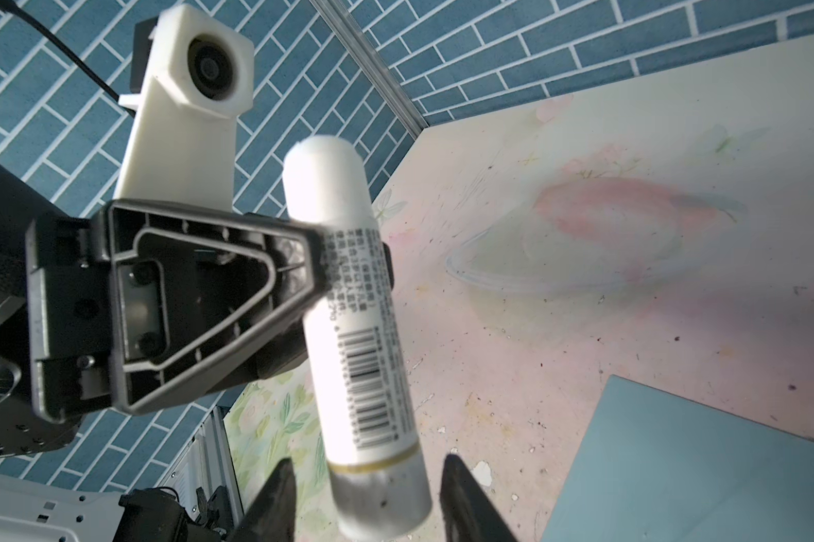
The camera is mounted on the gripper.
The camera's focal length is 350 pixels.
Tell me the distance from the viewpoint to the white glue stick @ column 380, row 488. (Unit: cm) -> 8.1 cm
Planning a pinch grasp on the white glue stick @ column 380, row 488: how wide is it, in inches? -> 0.9 in
